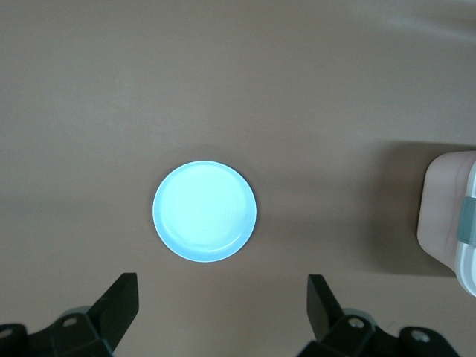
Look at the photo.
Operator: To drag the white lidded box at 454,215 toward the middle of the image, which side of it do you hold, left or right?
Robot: left
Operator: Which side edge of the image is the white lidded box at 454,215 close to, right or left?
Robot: right
